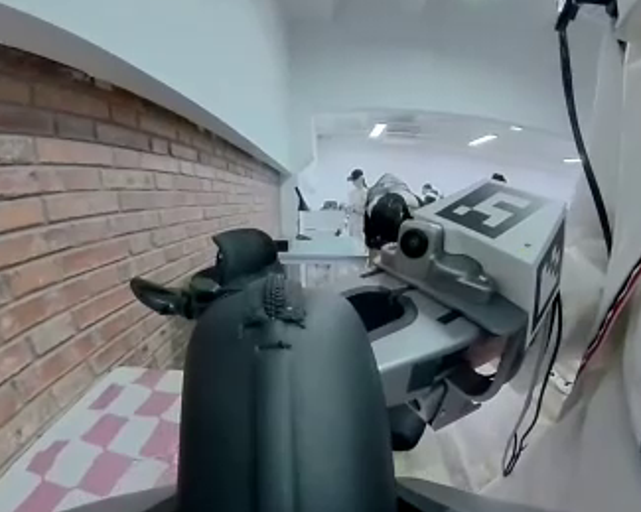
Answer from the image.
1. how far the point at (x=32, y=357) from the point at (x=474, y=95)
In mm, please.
3512 mm
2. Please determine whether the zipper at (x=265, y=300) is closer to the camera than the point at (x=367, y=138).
yes
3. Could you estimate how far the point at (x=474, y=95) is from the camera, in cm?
271.6 cm
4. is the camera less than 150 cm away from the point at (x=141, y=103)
yes
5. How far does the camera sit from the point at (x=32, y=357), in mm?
370 mm
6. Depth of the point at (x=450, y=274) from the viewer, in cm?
15.9 cm
